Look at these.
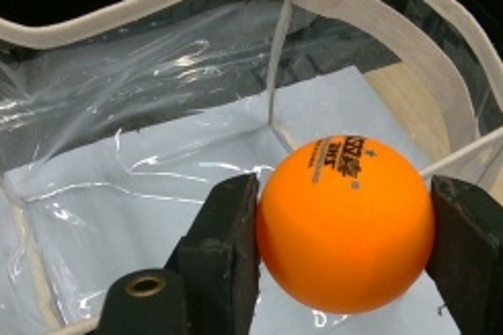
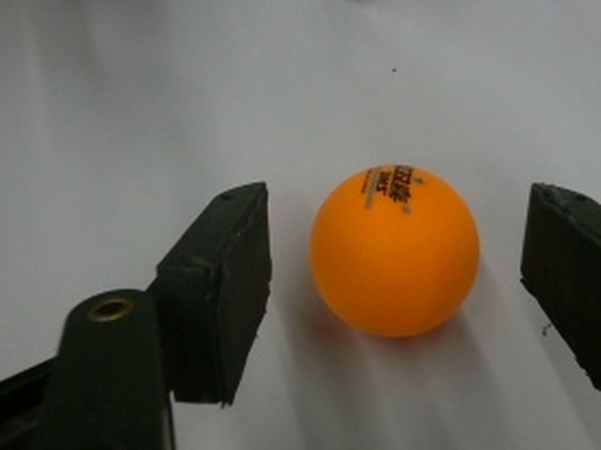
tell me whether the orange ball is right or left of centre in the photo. Right
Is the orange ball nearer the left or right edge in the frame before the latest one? Right
